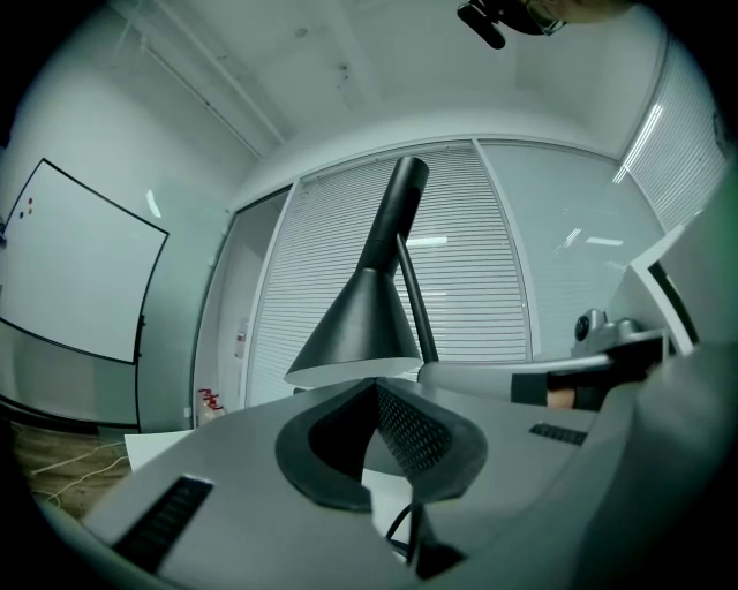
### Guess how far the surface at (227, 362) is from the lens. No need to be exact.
Its depth is about 129 cm.

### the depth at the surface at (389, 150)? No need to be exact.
Maybe 90 cm.

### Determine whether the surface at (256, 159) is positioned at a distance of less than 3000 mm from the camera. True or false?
True

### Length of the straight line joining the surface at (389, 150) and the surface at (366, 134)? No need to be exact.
They're about 37 cm apart.

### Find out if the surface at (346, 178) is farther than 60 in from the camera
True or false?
False

